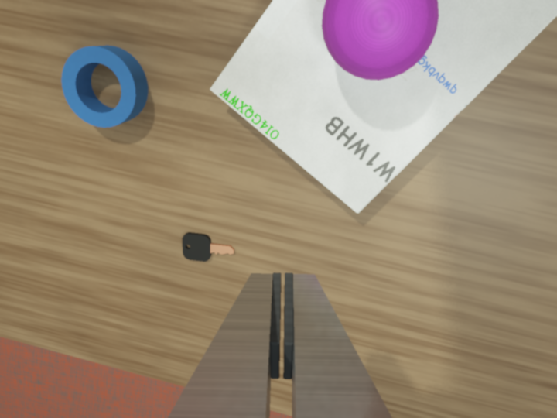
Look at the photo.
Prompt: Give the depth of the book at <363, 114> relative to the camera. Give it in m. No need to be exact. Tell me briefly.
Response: Looks like 0.27 m.

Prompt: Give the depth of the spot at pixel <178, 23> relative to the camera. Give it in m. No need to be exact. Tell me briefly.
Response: Looks like 0.29 m.

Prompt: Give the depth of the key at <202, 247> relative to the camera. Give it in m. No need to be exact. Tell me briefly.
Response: Looks like 0.34 m.

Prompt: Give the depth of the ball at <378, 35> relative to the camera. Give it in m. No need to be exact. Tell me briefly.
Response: Looks like 0.20 m.

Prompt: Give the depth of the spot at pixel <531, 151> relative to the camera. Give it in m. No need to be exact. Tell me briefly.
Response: Looks like 0.28 m.

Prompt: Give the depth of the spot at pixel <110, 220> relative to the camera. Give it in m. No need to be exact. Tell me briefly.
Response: Looks like 0.35 m.

